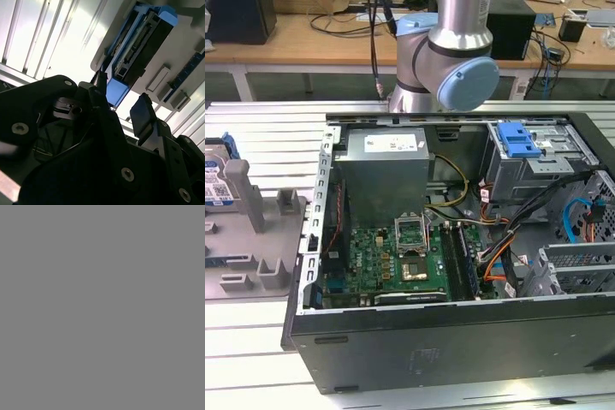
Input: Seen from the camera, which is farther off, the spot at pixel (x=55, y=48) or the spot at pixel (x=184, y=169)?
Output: the spot at pixel (x=55, y=48)
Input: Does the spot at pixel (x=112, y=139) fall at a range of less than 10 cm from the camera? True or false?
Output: true
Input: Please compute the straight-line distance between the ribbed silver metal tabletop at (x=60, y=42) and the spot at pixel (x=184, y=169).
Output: around 29.2 cm
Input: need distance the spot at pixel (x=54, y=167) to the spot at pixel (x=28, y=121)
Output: around 2.1 cm
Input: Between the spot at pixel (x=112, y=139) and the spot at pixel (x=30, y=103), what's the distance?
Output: around 4.0 cm
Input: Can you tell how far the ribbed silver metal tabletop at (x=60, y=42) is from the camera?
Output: around 30.8 cm
